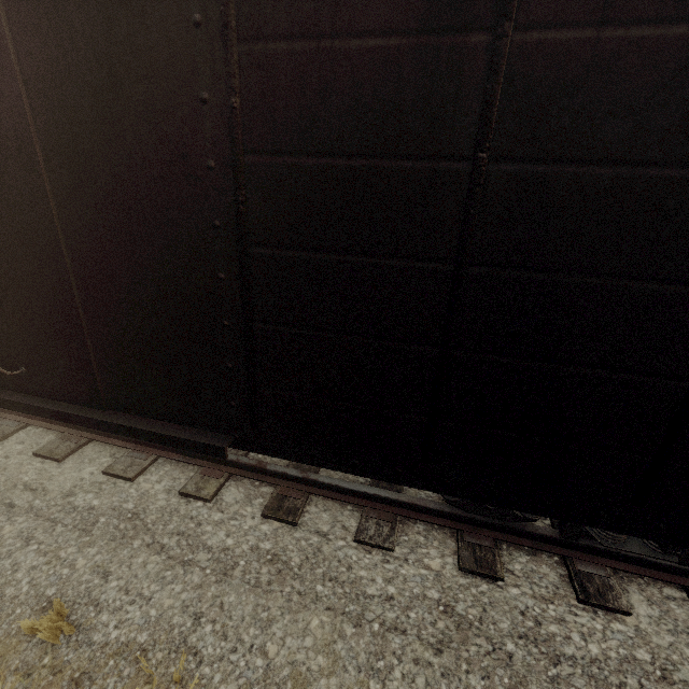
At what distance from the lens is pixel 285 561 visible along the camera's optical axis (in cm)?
321

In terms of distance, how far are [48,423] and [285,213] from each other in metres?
4.87

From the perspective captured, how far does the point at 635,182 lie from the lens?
161 cm

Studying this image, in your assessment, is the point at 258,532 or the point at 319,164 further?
the point at 258,532

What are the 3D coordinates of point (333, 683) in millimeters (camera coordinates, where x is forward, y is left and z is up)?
(2510, 82, -2467)

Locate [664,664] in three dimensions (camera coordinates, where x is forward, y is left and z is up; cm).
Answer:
(261, -243, -243)

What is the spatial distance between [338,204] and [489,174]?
0.80 m

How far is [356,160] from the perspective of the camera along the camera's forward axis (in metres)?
1.86

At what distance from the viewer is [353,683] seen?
8.25ft

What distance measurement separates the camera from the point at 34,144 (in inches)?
88.7

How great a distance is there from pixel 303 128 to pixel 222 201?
0.66 metres

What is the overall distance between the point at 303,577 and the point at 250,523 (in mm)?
761

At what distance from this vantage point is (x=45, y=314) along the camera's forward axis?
2.80m

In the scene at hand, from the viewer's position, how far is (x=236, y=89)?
6.04ft

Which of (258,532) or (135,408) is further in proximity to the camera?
(258,532)

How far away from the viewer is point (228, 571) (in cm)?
319

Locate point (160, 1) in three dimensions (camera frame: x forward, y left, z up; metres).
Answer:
(1.80, 0.96, 1.79)

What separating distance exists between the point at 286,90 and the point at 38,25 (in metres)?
1.57

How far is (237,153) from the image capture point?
1.95m

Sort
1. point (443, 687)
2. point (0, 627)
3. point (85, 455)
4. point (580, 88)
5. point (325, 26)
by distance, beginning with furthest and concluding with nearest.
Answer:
point (85, 455)
point (0, 627)
point (443, 687)
point (325, 26)
point (580, 88)

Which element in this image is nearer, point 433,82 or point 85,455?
point 433,82

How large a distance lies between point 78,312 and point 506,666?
14.2 ft

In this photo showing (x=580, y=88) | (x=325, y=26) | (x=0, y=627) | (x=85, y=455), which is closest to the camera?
(x=580, y=88)
